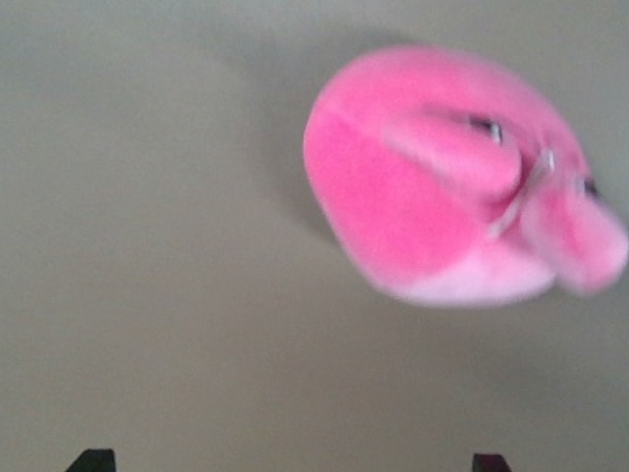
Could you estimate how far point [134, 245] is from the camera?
It's about 0.45 meters away.
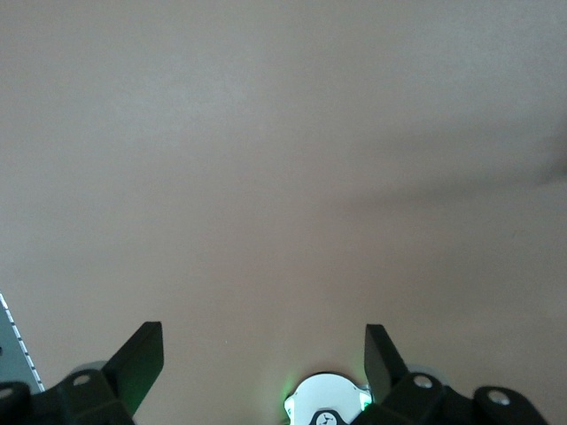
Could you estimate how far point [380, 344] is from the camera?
It's about 0.13 meters away.
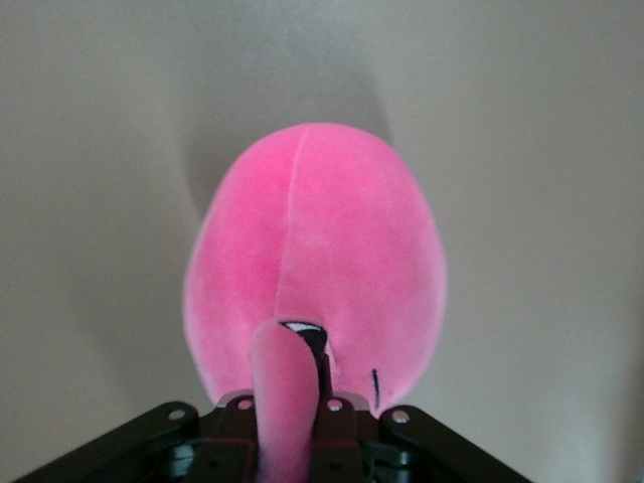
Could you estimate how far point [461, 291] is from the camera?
It's about 0.32 meters away.
